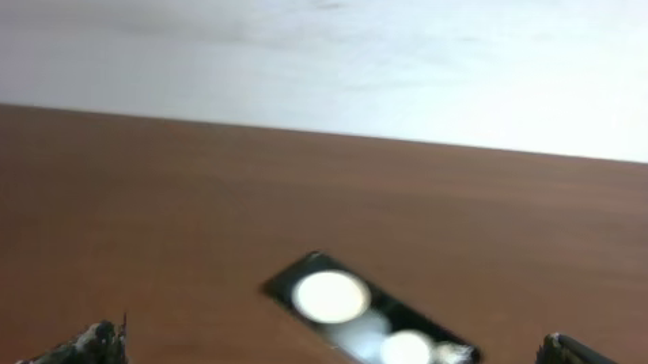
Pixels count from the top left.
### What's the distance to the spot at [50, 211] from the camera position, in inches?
around 17.3 inches

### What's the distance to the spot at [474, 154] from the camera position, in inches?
around 23.9 inches

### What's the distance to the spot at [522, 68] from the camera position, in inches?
around 22.5 inches

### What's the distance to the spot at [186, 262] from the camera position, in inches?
around 15.2 inches

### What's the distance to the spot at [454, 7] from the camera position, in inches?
around 21.4 inches

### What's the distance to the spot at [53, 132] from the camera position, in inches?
around 23.1 inches

